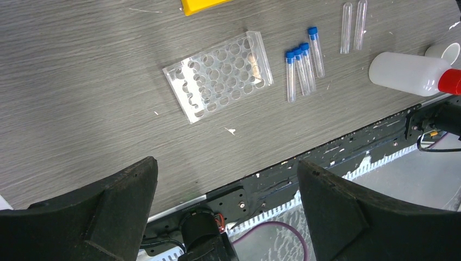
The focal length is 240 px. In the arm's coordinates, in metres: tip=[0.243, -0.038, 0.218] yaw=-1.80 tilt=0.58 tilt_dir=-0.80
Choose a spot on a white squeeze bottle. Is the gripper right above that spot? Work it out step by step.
White squeeze bottle: at (419, 75)
Spot straight below the gripper: (179, 93)
Gap right in the picture ≈ 0.352 m
Gap up in the picture ≈ 0.018 m
Picture right, in the arm's axes = (cos(yaw), sin(yaw)) = (cos(-1.80), sin(-1.80)) = (-0.227, -0.974)
Picture up, in the arm's axes = (-sin(yaw), cos(yaw)) = (0.974, -0.227)
Move = gap right × picture right + gap up × picture up = 0.352 × (-0.227, -0.974) + 0.018 × (0.974, -0.227) = (-0.062, -0.347) m
New position = tip + move = (0.243, -0.038) + (-0.062, -0.347) = (0.181, -0.385) m
Length of the move = √((-0.062)² + (-0.347)²) = 0.352 m
Lined up (within 0.02 m)? 0.352 ≥ 0.02, so no
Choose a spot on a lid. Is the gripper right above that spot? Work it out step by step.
Lid: at (450, 79)
Spot straight below the gripper: (179, 93)
Gap right in the picture ≈ 0.363 m
Gap up in the picture ≈ 0.018 m
Picture right, in the arm's axes = (cos(yaw), sin(yaw)) = (cos(-1.80), sin(-1.80)) = (-0.227, -0.974)
Picture up, in the arm's axes = (-sin(yaw), cos(yaw)) = (0.974, -0.227)
Move = gap right × picture right + gap up × picture up = 0.363 × (-0.227, -0.974) + 0.018 × (0.974, -0.227) = (-0.065, -0.358) m
New position = tip + move = (0.243, -0.038) + (-0.065, -0.358) = (0.178, -0.396) m
Length of the move = √((-0.065)² + (-0.358)²) = 0.364 m
Lined up (within 0.02 m)? 0.364 ≥ 0.02, so no
